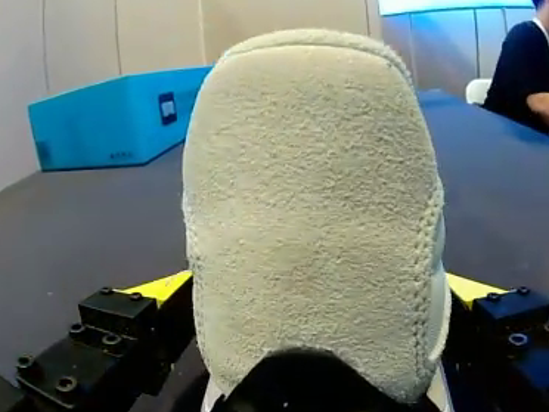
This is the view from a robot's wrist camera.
The camera sees the point at column 449, row 151 at a depth of 34.6 centimetres.
The distance between the lens and the point at column 247, row 393 is 4.8 centimetres.
The point at column 155, row 330 sits 7.6 centimetres from the camera.
Looking at the point at column 480, row 18 and the point at column 171, row 49, the one further back is the point at column 171, row 49.
The direct distance between the point at column 449, row 151 and the point at column 171, row 49 works out to 268.5 centimetres.
Comparing the point at column 375, row 28 with the point at column 505, row 304, the nearer to the camera is the point at column 505, row 304.
